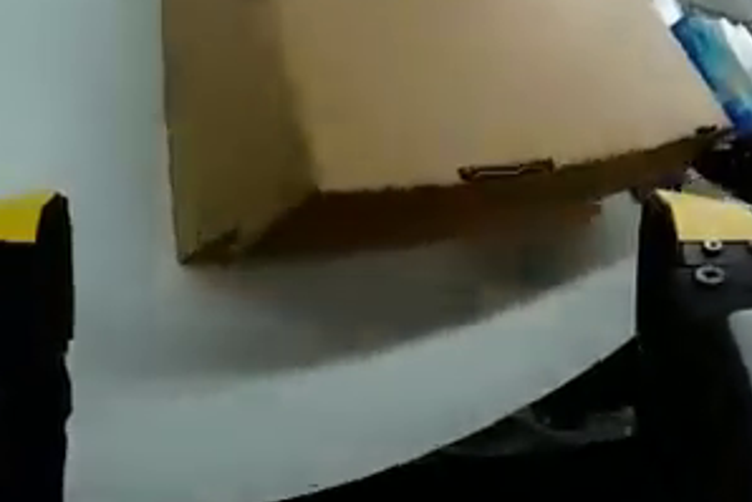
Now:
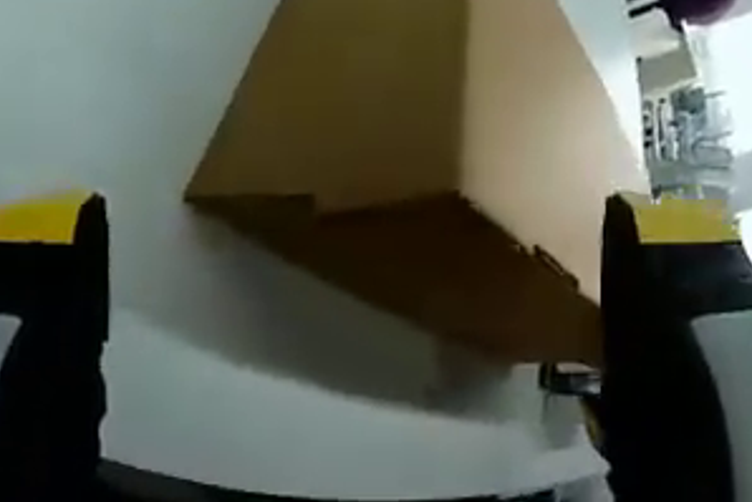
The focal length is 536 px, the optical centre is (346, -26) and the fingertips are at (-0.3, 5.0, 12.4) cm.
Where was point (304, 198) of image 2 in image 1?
[235, 223]
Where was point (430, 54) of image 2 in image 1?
[254, 47]
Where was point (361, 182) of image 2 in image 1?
[261, 201]
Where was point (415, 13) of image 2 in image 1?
[233, 8]
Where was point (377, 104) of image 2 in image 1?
[243, 106]
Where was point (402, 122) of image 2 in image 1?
[263, 118]
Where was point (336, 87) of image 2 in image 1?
[214, 99]
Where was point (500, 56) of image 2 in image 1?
[330, 3]
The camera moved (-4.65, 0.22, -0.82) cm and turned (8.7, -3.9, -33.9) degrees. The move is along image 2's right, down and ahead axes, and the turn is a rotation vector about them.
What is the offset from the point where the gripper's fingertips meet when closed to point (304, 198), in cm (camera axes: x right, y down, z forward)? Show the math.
In image 1: (235, 223)
Lens distortion: too large to triangulate
Depth: about 13.8 cm
Right of the camera: about -1.2 cm
Down from the camera: about 6.2 cm
From the fingertips = (right, down, depth) - fingertips = (-1.2, 6.2, 13.8) - (-0.3, 5.0, 12.4) = (-0.9, 1.2, 1.4) cm
Between the fingers? maybe
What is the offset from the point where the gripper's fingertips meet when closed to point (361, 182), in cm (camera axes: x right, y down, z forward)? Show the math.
In image 1: (261, 201)
Lens distortion: noticeable, but triangulation still works here
With the camera's turn undone = (261, 201) rotated by (-8.7, 3.9, 33.9) degrees = (150, 212)
Shift in x = 150 - 361 = -211 px
Pixels from centre = 150 - 346 = -196 px
Depth = (focal length * move right - pixels from centre * move ahead) / shift = (536 * (-4.65) - (-196) * (-0.82)) / (-211) = (-2492.4 - 160.72) / (-211) = -2653.12 / (-211) = 12.6 cm
Right of the camera: about 0.4 cm
Down from the camera: about 5.2 cm
From the fingertips = (right, down, depth) - fingertips = (0.4, 5.2, 12.6) - (-0.3, 5.0, 12.4) = (0.7, 0.2, 0.2) cm
Between the fingers? yes
